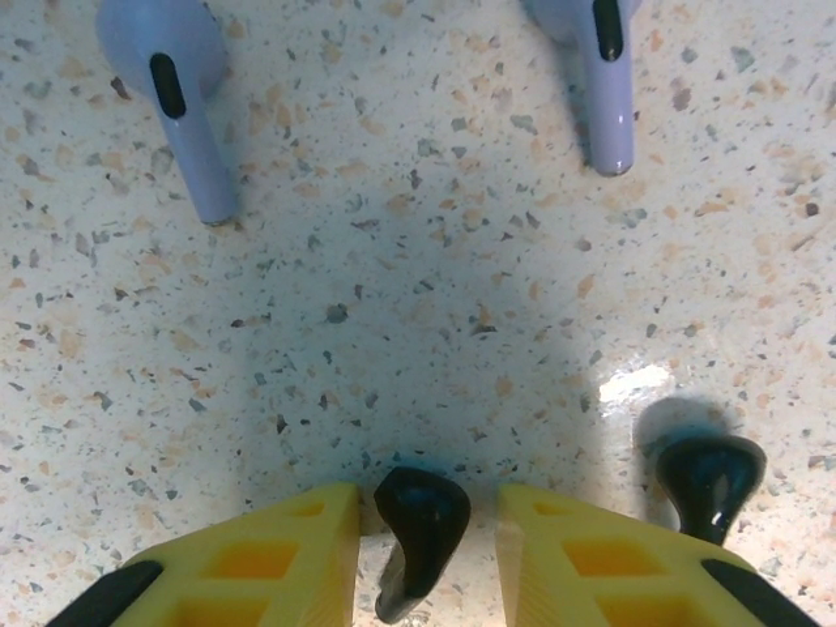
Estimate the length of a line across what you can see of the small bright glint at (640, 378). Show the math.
True span ≈ 1.2 cm
Endpoints: (599, 396), (665, 368)
Apparent span = √((665 - 599)² + (396 - 368)²) = 72 px
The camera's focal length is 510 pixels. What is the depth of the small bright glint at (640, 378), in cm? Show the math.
Distance = focal length × true span / apparent span = 510 × 1.2 / 72 = 8.5 cm
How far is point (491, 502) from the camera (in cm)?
9.2
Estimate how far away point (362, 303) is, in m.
0.085
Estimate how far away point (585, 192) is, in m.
0.079
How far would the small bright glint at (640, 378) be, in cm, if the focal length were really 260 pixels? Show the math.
Distance = focal length × true span / apparent span = 260 × 1.2 / 72 = 4.3 cm
